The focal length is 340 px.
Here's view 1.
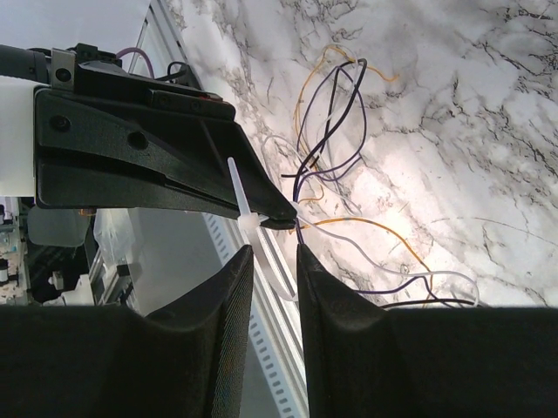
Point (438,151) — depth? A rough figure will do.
~27 centimeters

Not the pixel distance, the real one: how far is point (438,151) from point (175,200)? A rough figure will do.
~21 centimeters

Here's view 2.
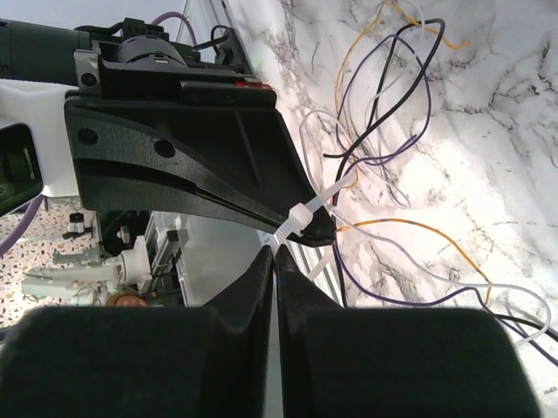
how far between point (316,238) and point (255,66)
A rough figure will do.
~40 centimeters

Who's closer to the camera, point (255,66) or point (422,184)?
point (422,184)

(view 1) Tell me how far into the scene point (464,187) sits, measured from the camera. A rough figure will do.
~25 centimeters

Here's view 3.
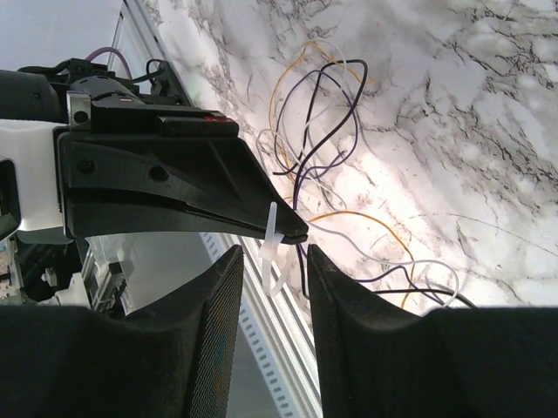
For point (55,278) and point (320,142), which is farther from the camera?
point (55,278)

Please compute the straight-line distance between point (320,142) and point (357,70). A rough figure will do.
~7 centimeters

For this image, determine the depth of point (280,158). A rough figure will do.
~39 centimeters

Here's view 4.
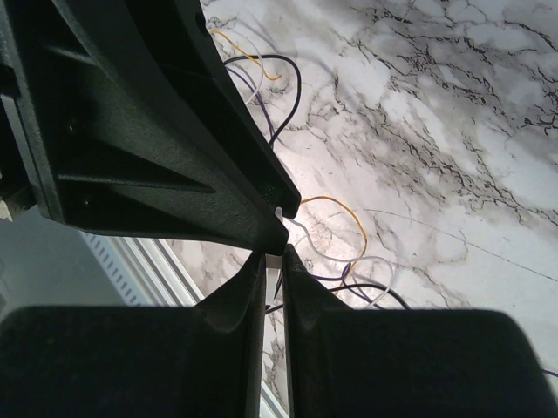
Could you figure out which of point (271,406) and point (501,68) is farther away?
point (271,406)

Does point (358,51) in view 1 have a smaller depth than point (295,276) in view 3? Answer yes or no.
yes

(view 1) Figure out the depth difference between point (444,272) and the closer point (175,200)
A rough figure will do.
~10 centimeters

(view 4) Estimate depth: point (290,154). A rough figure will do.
~29 centimeters

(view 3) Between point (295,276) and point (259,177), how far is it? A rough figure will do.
~21 centimeters

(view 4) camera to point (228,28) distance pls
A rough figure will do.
~30 centimeters

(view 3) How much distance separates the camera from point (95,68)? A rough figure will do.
~29 centimeters

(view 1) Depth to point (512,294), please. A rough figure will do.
~23 centimeters

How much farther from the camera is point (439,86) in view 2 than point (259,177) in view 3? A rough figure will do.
5 centimeters

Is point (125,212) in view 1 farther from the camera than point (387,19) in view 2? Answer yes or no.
yes

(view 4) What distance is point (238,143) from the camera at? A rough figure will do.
~13 centimeters

